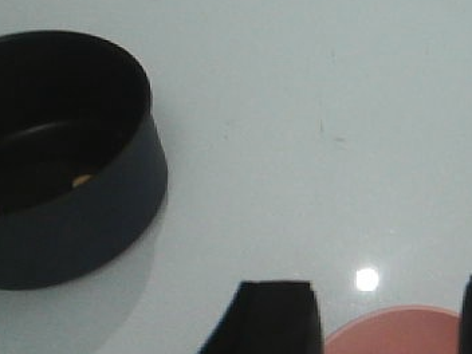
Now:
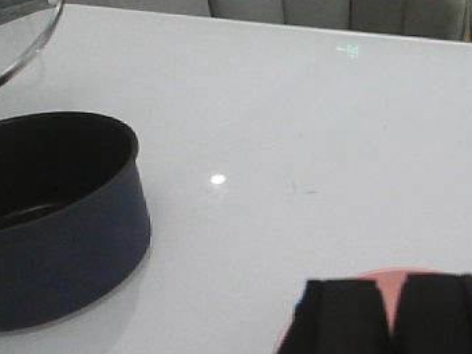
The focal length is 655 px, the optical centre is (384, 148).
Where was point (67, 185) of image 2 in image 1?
[80, 104]
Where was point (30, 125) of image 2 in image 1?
[35, 44]
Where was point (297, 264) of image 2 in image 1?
[323, 239]
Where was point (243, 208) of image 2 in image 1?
[266, 149]
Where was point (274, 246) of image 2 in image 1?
[296, 206]
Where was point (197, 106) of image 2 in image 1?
out of view
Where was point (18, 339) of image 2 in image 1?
[33, 296]
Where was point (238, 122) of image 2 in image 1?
[265, 22]
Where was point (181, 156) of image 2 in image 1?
[202, 65]
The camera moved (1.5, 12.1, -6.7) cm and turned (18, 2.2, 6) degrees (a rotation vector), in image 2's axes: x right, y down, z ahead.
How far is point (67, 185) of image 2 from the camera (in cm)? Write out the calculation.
In image 1: (80, 104)
Lens distortion: small
With the camera's turn undone = (80, 104) rotated by (-18, -2.2, -6) degrees = (45, 350)
Parallax in y = 350 − 185 = 165 px
Pixels from centre = 350 − 148 = 202 px
Depth = (focal length × move down − pixels from centre × move ahead) / parallax = (655 × 12.1 − 202 × (-6.7)) / 165 = (7925.5 − (-1353.4)) / 165 = 9278.9 / 165 = 56.2 cm
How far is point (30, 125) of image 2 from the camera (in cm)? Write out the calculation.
In image 1: (35, 44)
Lens distortion: small
With the camera's turn undone = (35, 44) rotated by (-18, -2.2, -6) degrees = (0, 291)
Parallax in y = 291 − 125 = 166 px
Pixels from centre = 291 − 148 = 143 px
Depth = (focal length × move down − pixels from centre × move ahead) / parallax = (655 × 12.1 − 143 × (-6.7)) / 166 = (7925.5 − (-958.1)) / 166 = 8883.6 / 166 = 53.5 cm
